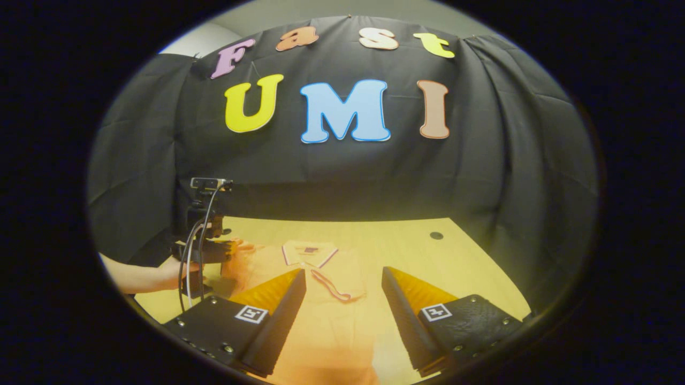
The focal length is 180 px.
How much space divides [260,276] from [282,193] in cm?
41.8

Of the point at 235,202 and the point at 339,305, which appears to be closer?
the point at 339,305

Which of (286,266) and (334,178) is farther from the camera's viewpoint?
(334,178)

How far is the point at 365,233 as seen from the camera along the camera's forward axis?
0.597 meters

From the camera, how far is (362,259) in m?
0.462

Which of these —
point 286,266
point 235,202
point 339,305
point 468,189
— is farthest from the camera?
point 235,202

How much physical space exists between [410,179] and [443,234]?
0.275 meters

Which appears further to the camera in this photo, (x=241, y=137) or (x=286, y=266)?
(x=241, y=137)

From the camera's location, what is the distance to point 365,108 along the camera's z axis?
0.554m

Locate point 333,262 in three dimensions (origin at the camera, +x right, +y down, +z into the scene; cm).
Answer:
(-2.6, 20.4, 43.8)

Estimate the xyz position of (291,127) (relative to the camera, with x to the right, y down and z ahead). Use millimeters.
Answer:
(-204, -310, 599)

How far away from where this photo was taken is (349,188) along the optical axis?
0.661 metres

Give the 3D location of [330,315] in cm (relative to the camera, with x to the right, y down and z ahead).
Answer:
(-2.6, 27.6, 27.0)

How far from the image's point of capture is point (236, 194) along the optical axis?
0.701m

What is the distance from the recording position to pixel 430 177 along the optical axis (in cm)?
62.7

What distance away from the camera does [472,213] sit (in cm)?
63.7

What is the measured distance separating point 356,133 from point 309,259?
0.511 m

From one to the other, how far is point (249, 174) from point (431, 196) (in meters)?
0.795

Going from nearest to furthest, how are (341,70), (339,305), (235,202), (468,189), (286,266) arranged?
(339,305), (286,266), (341,70), (468,189), (235,202)

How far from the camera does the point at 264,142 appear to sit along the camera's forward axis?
0.621 metres

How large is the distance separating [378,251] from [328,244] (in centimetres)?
15.7

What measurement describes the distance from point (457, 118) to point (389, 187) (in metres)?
0.460

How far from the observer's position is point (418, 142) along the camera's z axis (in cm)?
58.2
